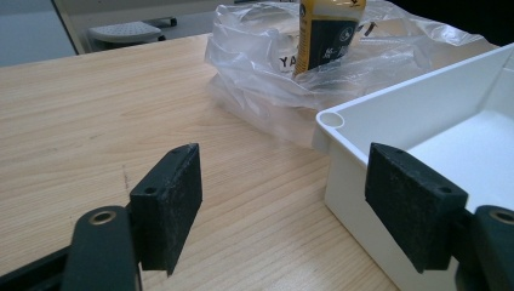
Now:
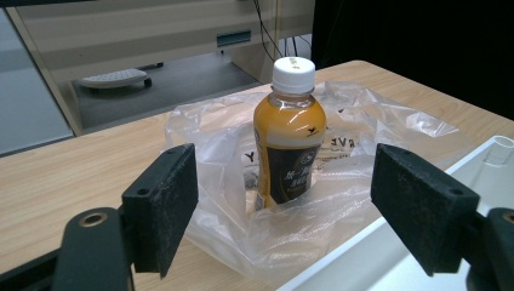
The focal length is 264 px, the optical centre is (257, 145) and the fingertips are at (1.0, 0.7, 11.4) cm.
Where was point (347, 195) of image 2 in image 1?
[383, 58]
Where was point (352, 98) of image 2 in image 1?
[381, 14]
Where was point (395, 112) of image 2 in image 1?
[422, 26]
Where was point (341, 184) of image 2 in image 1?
[378, 49]
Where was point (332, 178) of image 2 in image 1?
[369, 44]
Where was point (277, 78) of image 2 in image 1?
out of view
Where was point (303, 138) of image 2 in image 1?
[346, 8]
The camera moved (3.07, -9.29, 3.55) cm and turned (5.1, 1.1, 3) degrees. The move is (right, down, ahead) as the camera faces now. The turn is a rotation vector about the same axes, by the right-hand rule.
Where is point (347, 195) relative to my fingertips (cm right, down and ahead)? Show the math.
In image 1: (383, 58)
Lens distortion: small
With the camera's turn undone = (383, 58) rotated by (-5.1, -1.1, -3) degrees = (370, 78)
Parallax in y = 78 - 195 = -117 px
Pixels from centre = 78 - 145 = -67 px
Depth = (focal length · move down - pixels from centre · move ahead) / parallax = (264 · (-9.29) - (-67) · 3.55) / (-117) = (-2452.56 - (-237.85)) / (-117) = -2214.71 / (-117) = 18.9 cm
Right of the camera = (x - centre x) · depth / focal length = (347 - 257) · 18.9 / 264 = 6.4 cm
Down from the camera = (y - centre y) · depth / focal length = (195 - 145) · 18.9 / 264 = 3.6 cm
Offset = (right, down, depth) - fingertips = (6.4, 3.6, 18.9) - (1.0, 0.7, 11.4) = (5.4, 2.9, 7.5) cm
Between the fingers? no
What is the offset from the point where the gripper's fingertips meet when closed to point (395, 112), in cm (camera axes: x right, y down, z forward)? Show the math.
In image 1: (422, 26)
Lens distortion: small
With the camera's turn undone = (422, 26) rotated by (-5.1, -1.1, -3) degrees = (404, 47)
Parallax in y = 47 - 112 = -65 px
Pixels from centre = 47 - 145 = -98 px
Depth = (focal length · move down - pixels from centre · move ahead) / parallax = (264 · (-9.29) - (-98) · 3.55) / (-65) = (-2452.56 - (-347.9)) / (-65) = -2104.66 / (-65) = 32.4 cm
Right of the camera ≈ 17.2 cm
Down from the camera ≈ -4.1 cm
Offset = (right, down, depth) - fingertips = (17.2, -4.1, 32.4) - (1.0, 0.7, 11.4) = (16.2, -4.8, 21.0) cm
Between the fingers? no
